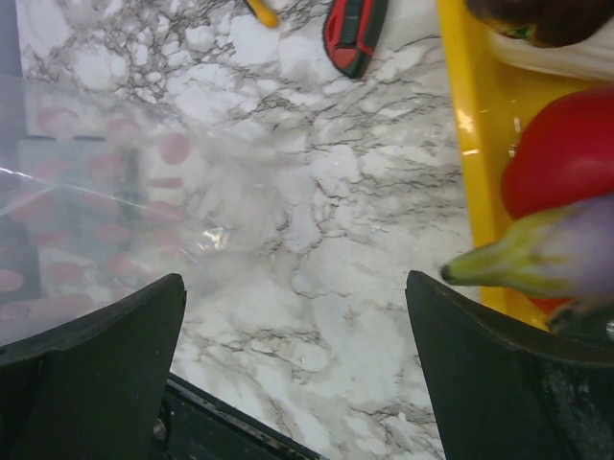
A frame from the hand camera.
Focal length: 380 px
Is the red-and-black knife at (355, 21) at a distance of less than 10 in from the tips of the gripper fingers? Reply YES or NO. YES
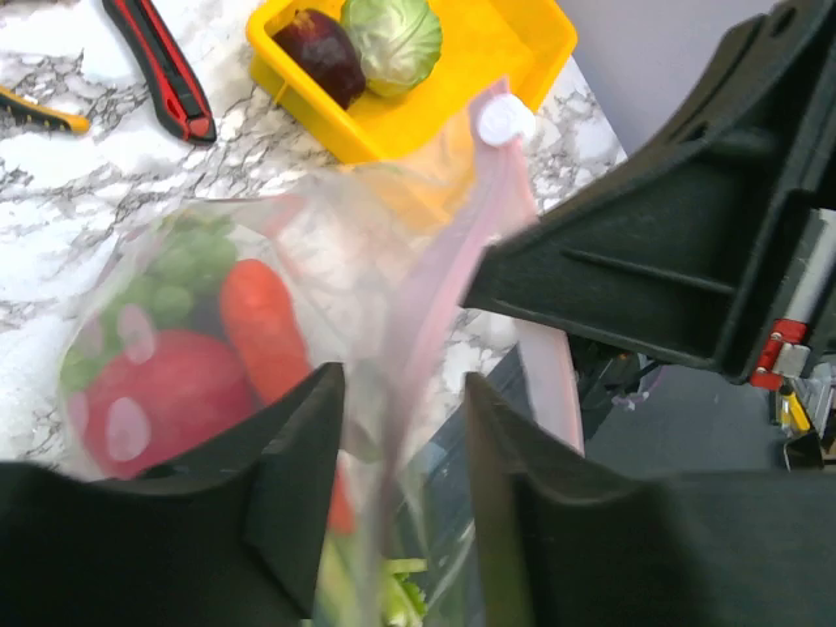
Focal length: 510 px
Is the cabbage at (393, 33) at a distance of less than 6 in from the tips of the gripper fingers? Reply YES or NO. NO
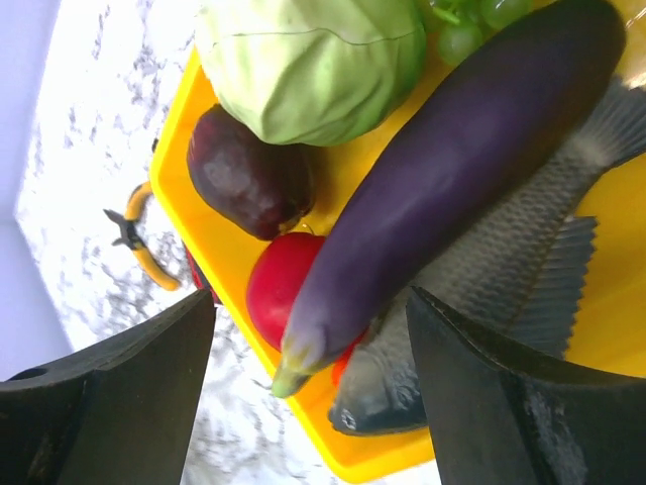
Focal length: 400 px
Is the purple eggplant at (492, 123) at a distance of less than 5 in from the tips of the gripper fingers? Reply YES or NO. YES
